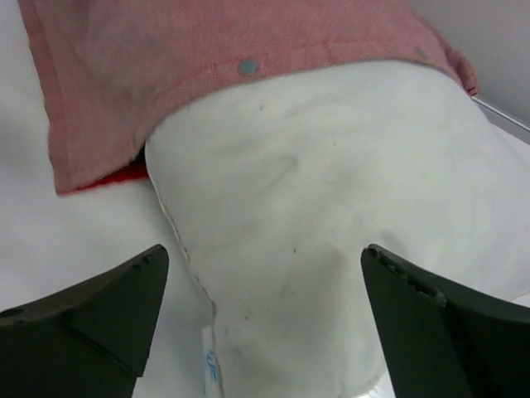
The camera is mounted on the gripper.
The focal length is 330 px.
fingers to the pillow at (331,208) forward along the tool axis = 39mm.
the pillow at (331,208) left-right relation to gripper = Right.
